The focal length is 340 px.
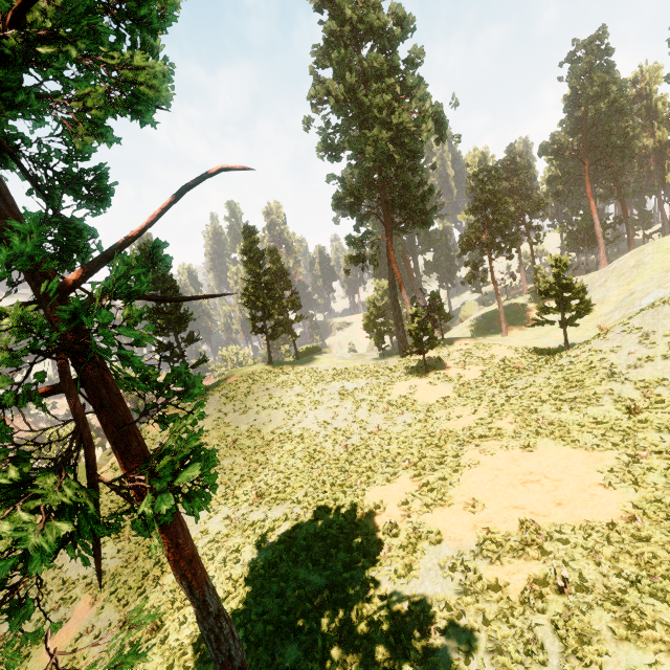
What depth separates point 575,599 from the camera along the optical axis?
8070mm

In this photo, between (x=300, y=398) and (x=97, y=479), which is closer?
(x=97, y=479)

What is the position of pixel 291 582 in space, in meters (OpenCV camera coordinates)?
(-1.60, 9.11, 12.32)

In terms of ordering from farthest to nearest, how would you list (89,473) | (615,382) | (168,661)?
(615,382)
(168,661)
(89,473)

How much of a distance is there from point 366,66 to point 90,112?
116 ft

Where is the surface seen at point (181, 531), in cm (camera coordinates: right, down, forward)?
(-278, 355, 606)

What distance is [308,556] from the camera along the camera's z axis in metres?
13.1

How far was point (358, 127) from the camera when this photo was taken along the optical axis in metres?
35.7

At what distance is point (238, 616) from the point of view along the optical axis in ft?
39.3

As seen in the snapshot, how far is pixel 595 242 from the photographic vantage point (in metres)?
58.7

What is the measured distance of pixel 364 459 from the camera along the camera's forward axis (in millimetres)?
20172

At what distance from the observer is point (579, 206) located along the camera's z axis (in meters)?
69.3

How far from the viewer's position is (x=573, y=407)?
53.3ft

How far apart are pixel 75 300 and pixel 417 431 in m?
21.0

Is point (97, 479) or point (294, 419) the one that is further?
point (294, 419)

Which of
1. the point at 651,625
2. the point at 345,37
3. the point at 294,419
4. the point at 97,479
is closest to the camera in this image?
the point at 97,479

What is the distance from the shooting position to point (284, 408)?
104 feet

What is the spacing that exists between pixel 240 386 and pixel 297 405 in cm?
769

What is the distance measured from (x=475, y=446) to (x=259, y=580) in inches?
443

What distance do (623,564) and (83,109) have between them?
15.0 meters

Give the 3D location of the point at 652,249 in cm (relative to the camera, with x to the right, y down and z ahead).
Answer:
(4149, -1114, 4375)

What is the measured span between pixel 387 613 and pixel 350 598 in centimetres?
152
